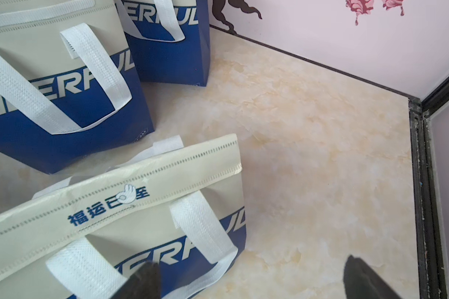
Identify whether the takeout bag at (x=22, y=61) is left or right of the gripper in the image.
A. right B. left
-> B
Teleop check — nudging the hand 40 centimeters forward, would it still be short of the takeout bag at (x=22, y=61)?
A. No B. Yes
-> A
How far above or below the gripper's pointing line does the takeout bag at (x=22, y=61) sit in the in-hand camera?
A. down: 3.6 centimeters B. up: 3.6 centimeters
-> B
